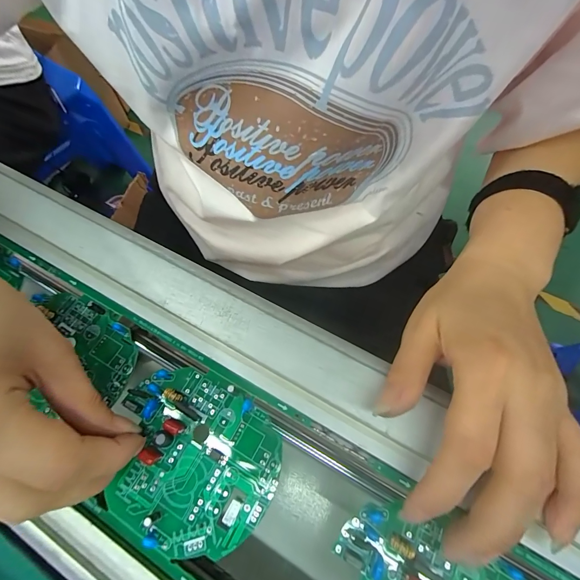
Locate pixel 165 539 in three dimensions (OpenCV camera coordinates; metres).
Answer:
(-0.062, 0.125, 0.162)

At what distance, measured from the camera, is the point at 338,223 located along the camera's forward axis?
0.268 metres

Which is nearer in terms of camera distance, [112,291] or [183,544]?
[183,544]

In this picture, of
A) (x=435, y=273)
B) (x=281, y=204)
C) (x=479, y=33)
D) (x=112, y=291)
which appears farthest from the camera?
(x=435, y=273)

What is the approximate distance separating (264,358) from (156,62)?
0.182m

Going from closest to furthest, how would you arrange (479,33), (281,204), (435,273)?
(479,33)
(281,204)
(435,273)

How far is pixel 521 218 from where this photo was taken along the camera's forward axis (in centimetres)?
22.7

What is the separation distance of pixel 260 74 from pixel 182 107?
0.209 ft

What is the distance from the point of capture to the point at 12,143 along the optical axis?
0.614 meters

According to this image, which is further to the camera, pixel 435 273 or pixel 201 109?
pixel 435 273

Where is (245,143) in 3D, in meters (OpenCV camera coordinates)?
(-0.029, -0.096, 0.213)

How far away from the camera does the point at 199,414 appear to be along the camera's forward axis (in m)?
0.187

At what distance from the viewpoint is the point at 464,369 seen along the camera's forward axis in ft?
0.499

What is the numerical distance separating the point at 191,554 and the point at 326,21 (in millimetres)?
265

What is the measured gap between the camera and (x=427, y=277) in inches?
18.79

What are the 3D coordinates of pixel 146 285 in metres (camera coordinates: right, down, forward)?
(-0.093, -0.003, 0.211)

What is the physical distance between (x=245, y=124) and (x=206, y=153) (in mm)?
41

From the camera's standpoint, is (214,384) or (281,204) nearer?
(214,384)

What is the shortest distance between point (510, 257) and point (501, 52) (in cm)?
11.3

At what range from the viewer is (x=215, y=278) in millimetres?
212

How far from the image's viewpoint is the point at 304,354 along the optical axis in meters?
0.189

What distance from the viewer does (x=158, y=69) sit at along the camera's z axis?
0.626 ft

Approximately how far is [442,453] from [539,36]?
7.88 inches
